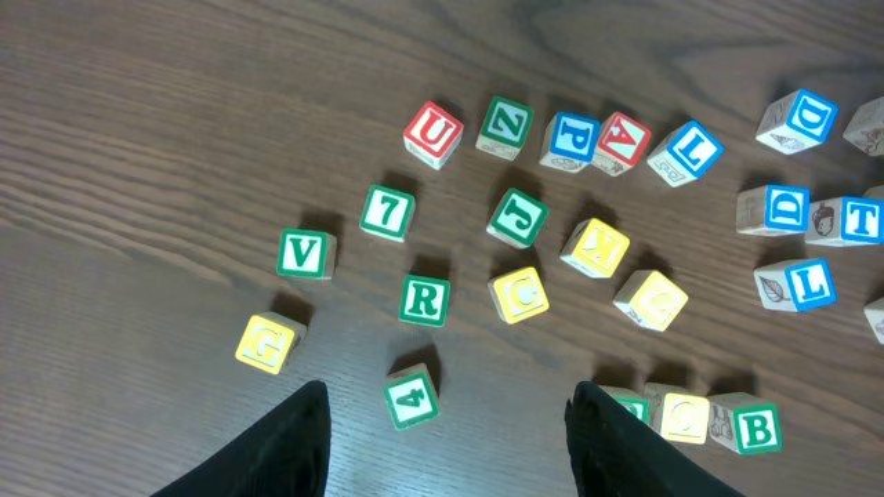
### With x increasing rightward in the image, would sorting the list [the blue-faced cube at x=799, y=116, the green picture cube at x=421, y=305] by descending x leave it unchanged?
yes

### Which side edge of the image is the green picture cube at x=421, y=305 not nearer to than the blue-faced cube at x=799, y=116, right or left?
right

